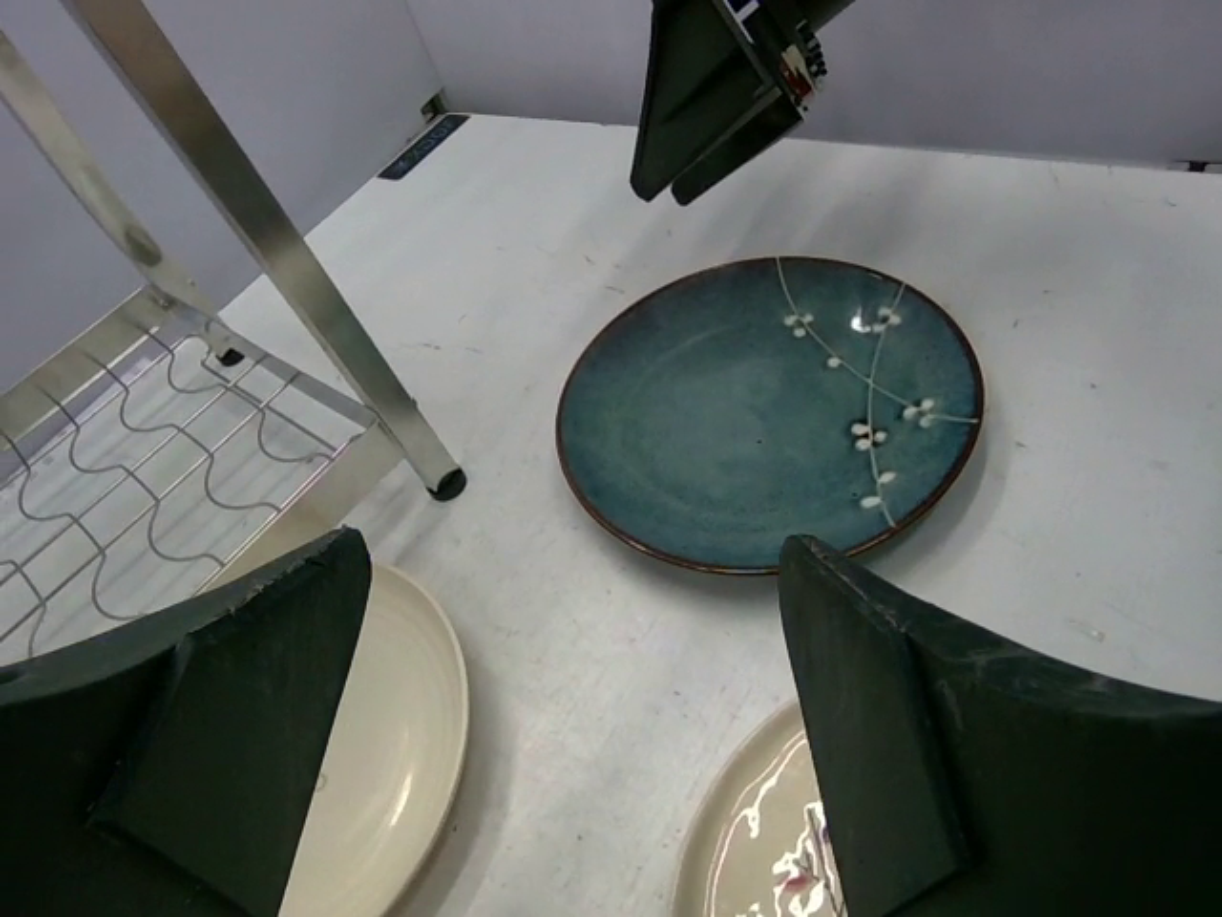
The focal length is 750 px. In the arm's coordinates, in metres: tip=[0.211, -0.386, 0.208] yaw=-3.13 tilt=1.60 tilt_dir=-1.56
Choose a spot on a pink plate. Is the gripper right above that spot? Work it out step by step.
Pink plate: pixel (764, 841)
Where the gripper would land: (693, 816)
Error right in the picture ≈ 0.025 m
Error up in the picture ≈ -0.008 m
Picture right, in the arm's axes = (cos(yaw), sin(yaw)) = (cos(-3.13), sin(-3.13)) = (-1.000, -0.012)
Picture up, in the arm's axes = (-sin(yaw), cos(yaw)) = (0.012, -1.000)
Move = error right × picture right + error up × picture up = 0.025 × (-1.000, -0.012) + (-0.008) × (0.012, -1.000) = (-0.025, 0.008) m
New position = tip + move = (0.211, -0.386) + (-0.025, 0.008) = (0.186, -0.378) m
Distance to move = √((-0.025)² + 0.008²) = 0.026 m
Lined up (within 0.02 m)? 0.026 ≥ 0.02, so no
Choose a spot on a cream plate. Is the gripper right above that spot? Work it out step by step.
Cream plate: pixel (392, 709)
Where the gripper would land: (693, 816)
Error right in the picture ≈ -0.141 m
Error up in the picture ≈ 0.060 m
Picture right, in the arm's axes = (cos(yaw), sin(yaw)) = (cos(-3.13), sin(-3.13)) = (-1.000, -0.012)
Picture up, in the arm's axes = (-sin(yaw), cos(yaw)) = (0.012, -1.000)
Move = error right × picture right + error up × picture up = -0.141 × (-1.000, -0.012) + 0.060 × (0.012, -1.000) = (0.142, -0.058) m
New position = tip + move = (0.211, -0.386) + (0.142, -0.058) = (0.353, -0.444) m
Distance to move = √(0.142² + (-0.058)²) = 0.153 m
Lined up (within 0.02 m)? 0.153 ≥ 0.02, so no
